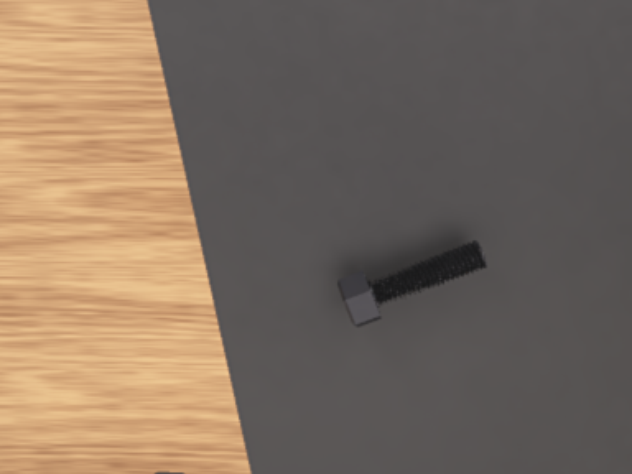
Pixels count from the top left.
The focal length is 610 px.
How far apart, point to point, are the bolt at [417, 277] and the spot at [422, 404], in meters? About 0.064 m apart.
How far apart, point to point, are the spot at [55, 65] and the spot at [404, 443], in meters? About 0.210 m apart.
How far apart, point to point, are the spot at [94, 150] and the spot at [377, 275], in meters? About 0.121 m apart.
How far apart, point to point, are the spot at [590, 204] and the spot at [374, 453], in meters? About 0.137 m apart.
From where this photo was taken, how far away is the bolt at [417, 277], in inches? Estimated at 9.2 in.
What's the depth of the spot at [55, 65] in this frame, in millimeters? I'd estimate 223 mm.
